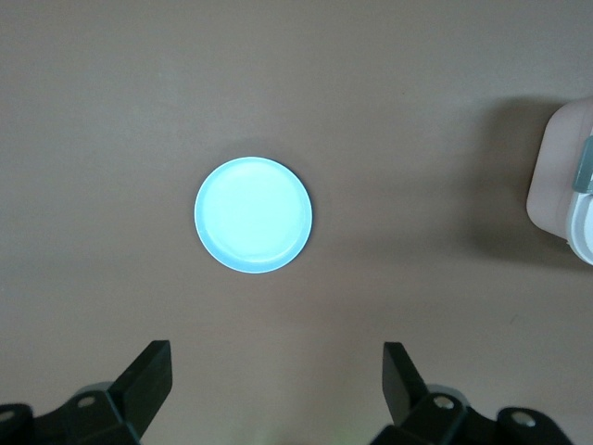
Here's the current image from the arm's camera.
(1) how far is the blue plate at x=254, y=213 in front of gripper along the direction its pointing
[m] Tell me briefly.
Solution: Still 0.423 meters.
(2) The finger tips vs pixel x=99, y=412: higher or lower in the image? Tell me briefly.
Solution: In the image, the finger tips appear higher than pixel x=99, y=412.
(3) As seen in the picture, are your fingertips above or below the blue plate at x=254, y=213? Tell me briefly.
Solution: The fingertips appear below the blue plate at x=254, y=213 in the picture.
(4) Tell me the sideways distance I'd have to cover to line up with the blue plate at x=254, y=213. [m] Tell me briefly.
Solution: It's 0.063 meters left.
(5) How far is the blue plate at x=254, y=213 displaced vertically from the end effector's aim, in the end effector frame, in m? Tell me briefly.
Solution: Estimate: 0.046 meters up.
